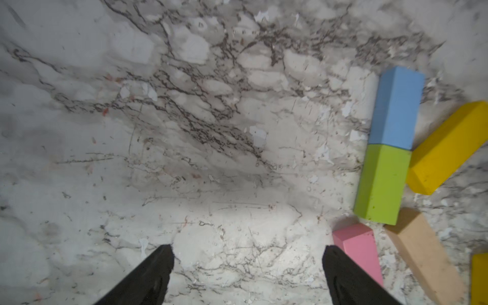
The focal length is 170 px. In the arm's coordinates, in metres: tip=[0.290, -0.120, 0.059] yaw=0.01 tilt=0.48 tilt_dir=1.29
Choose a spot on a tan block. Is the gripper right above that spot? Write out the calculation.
Tan block: pixel (412, 235)
Where the gripper would land: (237, 218)
Offset right in the image ~ 0.152 m
Offset up in the image ~ -0.017 m
Image right, in the arm's axes = (cos(yaw), sin(yaw)) = (cos(0.01), sin(0.01)) = (1.000, 0.010)
Image up, in the arm's axes = (-sin(yaw), cos(yaw)) = (-0.010, 1.000)
Move = offset right * image right + offset up * image up = 0.152 * (1.000, 0.010) + (-0.017) * (-0.010, 1.000) = (0.152, -0.015) m
Goal = tip + move = (0.290, -0.120) + (0.152, -0.015) = (0.442, -0.135) m
Length of the move = sqrt(0.152**2 + (-0.015)**2) = 0.153 m
Lined up (within 0.02 m)? 0.153 >= 0.02, so no
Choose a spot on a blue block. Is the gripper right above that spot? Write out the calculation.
Blue block: pixel (399, 96)
Where the gripper would land: (237, 218)
Offset right in the image ~ 0.130 m
Offset up in the image ~ 0.095 m
Image right, in the arm's axes = (cos(yaw), sin(yaw)) = (cos(0.01), sin(0.01)) = (1.000, 0.010)
Image up, in the arm's axes = (-sin(yaw), cos(yaw)) = (-0.010, 1.000)
Move = offset right * image right + offset up * image up = 0.130 * (1.000, 0.010) + 0.095 * (-0.010, 1.000) = (0.129, 0.096) m
Goal = tip + move = (0.290, -0.120) + (0.129, 0.096) = (0.419, -0.024) m
Length of the move = sqrt(0.129**2 + 0.096**2) = 0.161 m
Lined up (within 0.02 m)? 0.161 >= 0.02, so no
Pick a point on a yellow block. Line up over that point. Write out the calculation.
Yellow block: pixel (448, 147)
Where the gripper would land: (237, 218)
Offset right in the image ~ 0.179 m
Offset up in the image ~ 0.056 m
Image right, in the arm's axes = (cos(yaw), sin(yaw)) = (cos(0.01), sin(0.01)) = (1.000, 0.010)
Image up, in the arm's axes = (-sin(yaw), cos(yaw)) = (-0.010, 1.000)
Move = offset right * image right + offset up * image up = 0.179 * (1.000, 0.010) + 0.056 * (-0.010, 1.000) = (0.178, 0.058) m
Goal = tip + move = (0.290, -0.120) + (0.178, 0.058) = (0.468, -0.062) m
Length of the move = sqrt(0.178**2 + 0.058**2) = 0.187 m
Lined up before the move (within 0.02 m)? 0.187 >= 0.02, so no
